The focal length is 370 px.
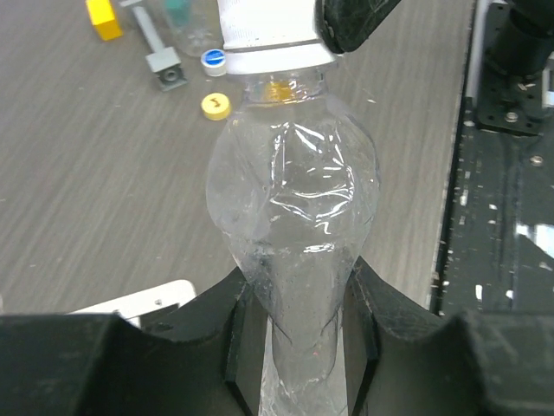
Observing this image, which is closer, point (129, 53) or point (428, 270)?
point (428, 270)

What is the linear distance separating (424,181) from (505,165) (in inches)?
3.42

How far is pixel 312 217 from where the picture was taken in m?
0.100

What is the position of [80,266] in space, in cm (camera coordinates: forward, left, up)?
(36.8, 18.4, -5.5)

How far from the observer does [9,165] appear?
1.403ft

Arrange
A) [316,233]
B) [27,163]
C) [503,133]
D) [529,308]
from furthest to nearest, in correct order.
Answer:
1. [27,163]
2. [503,133]
3. [529,308]
4. [316,233]

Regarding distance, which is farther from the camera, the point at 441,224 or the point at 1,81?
the point at 1,81

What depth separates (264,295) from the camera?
105 mm

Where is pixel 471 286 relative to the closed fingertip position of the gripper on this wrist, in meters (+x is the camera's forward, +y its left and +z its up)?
(0.172, -0.165, -0.052)

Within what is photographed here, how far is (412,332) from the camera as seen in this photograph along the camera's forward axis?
0.131 feet

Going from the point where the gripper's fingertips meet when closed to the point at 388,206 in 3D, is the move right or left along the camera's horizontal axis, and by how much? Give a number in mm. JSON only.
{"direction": "right", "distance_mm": 101}

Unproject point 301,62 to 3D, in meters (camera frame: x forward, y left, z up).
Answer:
(0.100, -0.007, 0.039)

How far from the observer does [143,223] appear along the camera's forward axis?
0.382 meters

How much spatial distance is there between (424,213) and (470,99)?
0.158 meters

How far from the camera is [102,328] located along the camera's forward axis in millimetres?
35

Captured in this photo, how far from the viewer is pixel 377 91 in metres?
0.424

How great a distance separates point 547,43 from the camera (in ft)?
1.172

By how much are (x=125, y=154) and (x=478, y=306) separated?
38.4cm

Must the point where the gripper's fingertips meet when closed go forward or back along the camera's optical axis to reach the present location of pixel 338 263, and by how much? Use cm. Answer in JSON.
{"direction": "back", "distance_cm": 4.5}

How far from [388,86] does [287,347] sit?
38.3 cm

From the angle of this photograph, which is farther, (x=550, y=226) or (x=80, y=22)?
(x=80, y=22)

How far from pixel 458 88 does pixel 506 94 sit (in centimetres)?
5.2

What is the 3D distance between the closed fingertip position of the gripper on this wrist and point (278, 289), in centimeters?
4.3

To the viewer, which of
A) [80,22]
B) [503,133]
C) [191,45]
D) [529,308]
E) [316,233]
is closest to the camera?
[316,233]

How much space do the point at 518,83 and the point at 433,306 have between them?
0.910ft

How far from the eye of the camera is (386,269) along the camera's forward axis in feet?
1.102

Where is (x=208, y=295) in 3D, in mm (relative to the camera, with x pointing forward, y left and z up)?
(96, 17, -22)
